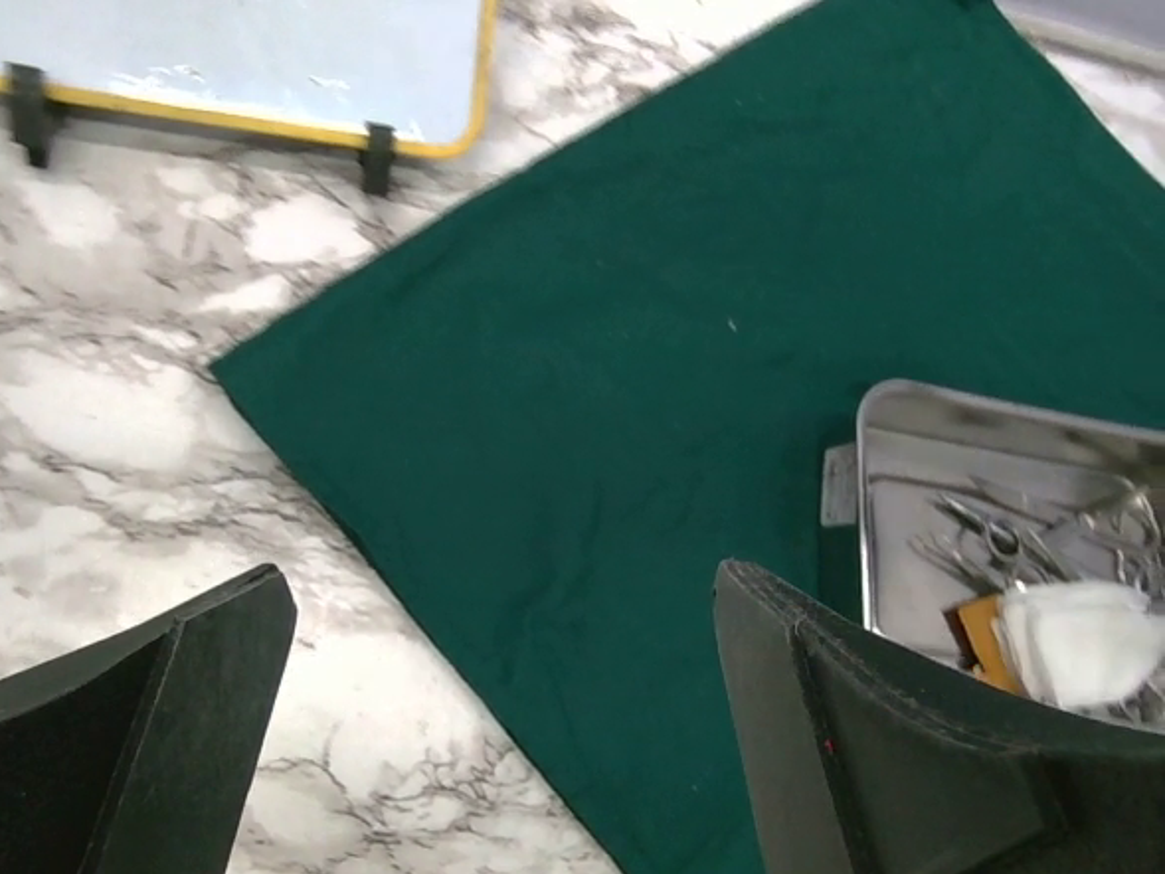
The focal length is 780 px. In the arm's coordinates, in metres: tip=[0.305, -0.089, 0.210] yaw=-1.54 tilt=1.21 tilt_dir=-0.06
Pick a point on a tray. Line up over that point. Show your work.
Tray: at (924, 436)
Going straight down, the gripper lands at: (410, 670)
Error right in the image ≈ 0.272 m
Error up in the image ≈ 0.128 m
Image right, in the arm's axes = (cos(yaw), sin(yaw)) = (cos(-1.54), sin(-1.54)) = (0.031, -1.000)
Image up, in the arm's axes = (-sin(yaw), cos(yaw)) = (1.000, 0.031)
Move = error right * image right + error up * image up = 0.272 * (0.031, -1.000) + 0.128 * (1.000, 0.031) = (0.136, -0.268) m
Target = tip + move = (0.305, -0.089) + (0.136, -0.268) = (0.441, -0.357) m
Distance to move = sqrt(0.136^2 + (-0.268)^2) = 0.301 m
Lined up before moving (within 0.02 m)? 0.301 >= 0.02, so no
